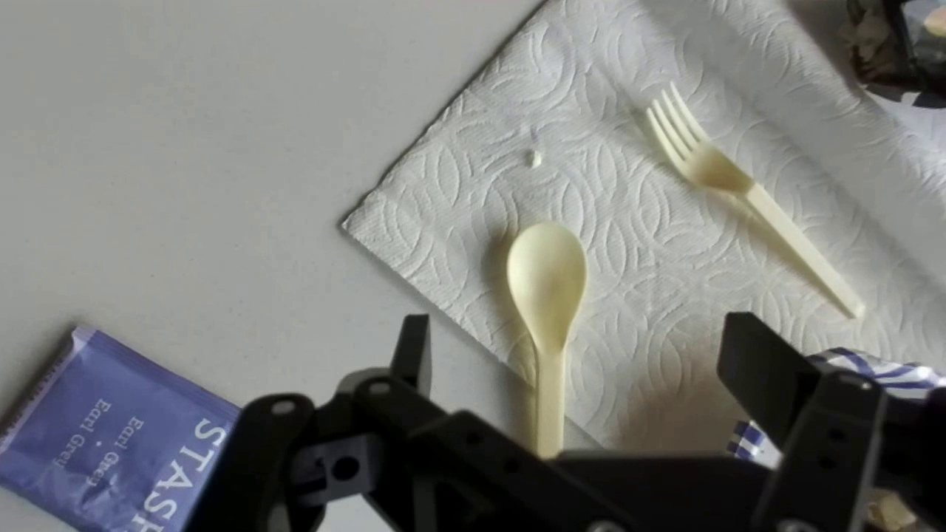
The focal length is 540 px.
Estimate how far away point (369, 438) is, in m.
0.11
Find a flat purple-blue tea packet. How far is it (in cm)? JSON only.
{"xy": [110, 444], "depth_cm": 19.5}
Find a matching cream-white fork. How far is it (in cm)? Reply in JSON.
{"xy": [768, 211], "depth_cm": 25.6}
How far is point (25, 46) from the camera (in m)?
0.21
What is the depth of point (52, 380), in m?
0.19
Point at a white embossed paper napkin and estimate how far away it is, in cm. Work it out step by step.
Pixel: (629, 296)
Edge pixels: (566, 380), (849, 72)
Apparent size = √((849 − 566)² + (380 − 72)²) = 418 px
True size ≈ 20.3 cm
Depth = focal length × true size ÷ apparent size = 540 × 20.3 ÷ 418 = 26.2 cm
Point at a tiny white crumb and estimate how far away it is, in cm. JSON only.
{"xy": [536, 158], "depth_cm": 24.2}
